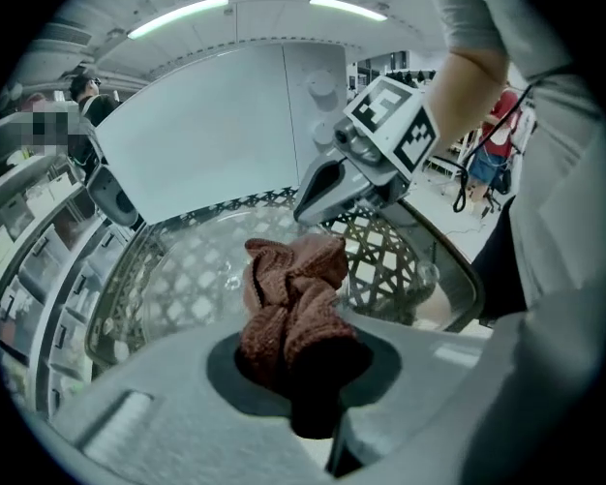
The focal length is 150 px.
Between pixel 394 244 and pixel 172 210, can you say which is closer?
pixel 394 244

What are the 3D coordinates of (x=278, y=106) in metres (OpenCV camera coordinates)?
(-0.040, -0.223, 0.183)

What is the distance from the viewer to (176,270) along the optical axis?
20.2cm

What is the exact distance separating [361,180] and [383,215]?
133 mm

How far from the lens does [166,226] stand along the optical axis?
0.986ft

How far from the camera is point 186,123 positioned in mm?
156

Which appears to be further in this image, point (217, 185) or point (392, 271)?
point (217, 185)

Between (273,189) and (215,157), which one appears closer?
(215,157)

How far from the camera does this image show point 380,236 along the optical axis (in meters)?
0.224

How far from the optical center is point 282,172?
272 millimetres

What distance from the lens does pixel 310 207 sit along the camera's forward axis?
204 mm

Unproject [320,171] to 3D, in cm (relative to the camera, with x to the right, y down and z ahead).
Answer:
(2.7, -10.6, 20.5)

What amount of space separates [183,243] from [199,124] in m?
0.221

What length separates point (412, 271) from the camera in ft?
0.576

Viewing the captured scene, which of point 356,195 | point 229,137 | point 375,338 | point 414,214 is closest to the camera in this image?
point 375,338

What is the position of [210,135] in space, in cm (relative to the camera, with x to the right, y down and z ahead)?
(-15.5, -18.0, 18.5)

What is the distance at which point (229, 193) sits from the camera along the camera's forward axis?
272 millimetres

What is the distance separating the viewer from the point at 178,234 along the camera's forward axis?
27.3cm

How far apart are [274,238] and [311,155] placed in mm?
178

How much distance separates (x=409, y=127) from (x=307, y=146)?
0.190 metres

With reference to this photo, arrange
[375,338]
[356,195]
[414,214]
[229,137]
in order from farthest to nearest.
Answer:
1. [414,214]
2. [229,137]
3. [356,195]
4. [375,338]

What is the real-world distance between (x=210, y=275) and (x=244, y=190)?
179mm

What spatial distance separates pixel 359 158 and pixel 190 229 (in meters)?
0.357
